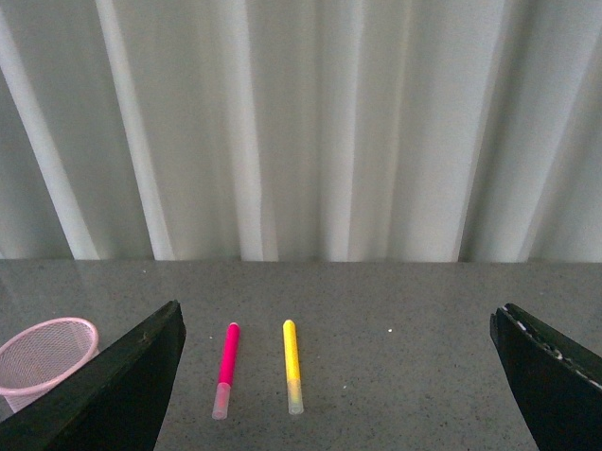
closer to camera (the spot at x=424, y=323 vs the spot at x=268, y=238) - The spot at x=424, y=323
farther of the spot at x=242, y=168 and the spot at x=376, y=387 - The spot at x=242, y=168
the spot at x=429, y=387 camera depth - 42.6 cm
viewer distance to the spot at x=466, y=336 - 49.7 cm
